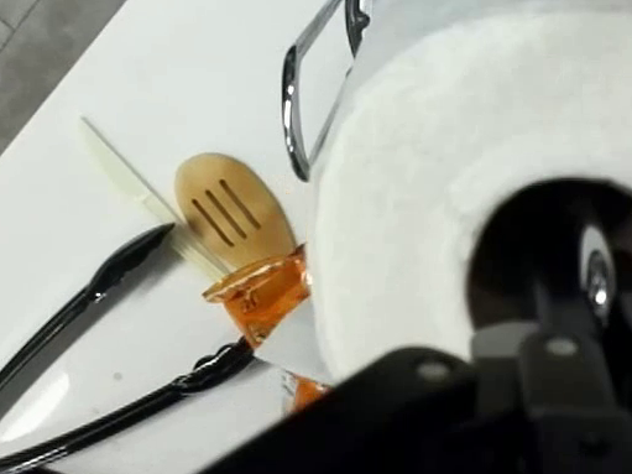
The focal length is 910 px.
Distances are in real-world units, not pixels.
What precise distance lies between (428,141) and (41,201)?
50.7 centimetres

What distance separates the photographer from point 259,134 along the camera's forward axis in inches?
23.04

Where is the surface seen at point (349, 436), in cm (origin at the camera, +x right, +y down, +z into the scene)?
(0.4, 2.3, 10.6)

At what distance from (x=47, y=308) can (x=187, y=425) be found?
5.16 inches

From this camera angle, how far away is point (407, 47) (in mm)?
156

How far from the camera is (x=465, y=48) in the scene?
0.15 metres

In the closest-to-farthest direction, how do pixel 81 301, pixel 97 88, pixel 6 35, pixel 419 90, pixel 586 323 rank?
1. pixel 586 323
2. pixel 419 90
3. pixel 97 88
4. pixel 81 301
5. pixel 6 35

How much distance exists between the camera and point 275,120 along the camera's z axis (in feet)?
1.90

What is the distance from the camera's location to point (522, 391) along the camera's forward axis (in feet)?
0.38

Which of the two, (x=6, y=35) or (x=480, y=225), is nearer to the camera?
(x=480, y=225)

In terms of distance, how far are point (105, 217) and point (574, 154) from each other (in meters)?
0.50

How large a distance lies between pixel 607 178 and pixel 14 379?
0.59 m

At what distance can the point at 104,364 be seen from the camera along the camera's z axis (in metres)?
0.67

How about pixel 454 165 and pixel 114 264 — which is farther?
pixel 114 264

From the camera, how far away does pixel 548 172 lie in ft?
0.53

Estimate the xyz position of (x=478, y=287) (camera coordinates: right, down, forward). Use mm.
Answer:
(32, 10, 176)

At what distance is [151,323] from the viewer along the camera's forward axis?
25.71 inches

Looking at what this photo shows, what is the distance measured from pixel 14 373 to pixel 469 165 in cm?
57.3

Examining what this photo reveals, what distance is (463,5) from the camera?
0.16m

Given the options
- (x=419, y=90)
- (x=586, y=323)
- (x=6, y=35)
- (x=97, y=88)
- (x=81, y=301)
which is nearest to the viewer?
(x=586, y=323)

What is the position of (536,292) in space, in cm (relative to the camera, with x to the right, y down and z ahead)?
(3.7, 0.9, 15.0)

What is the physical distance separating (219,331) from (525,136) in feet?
1.67
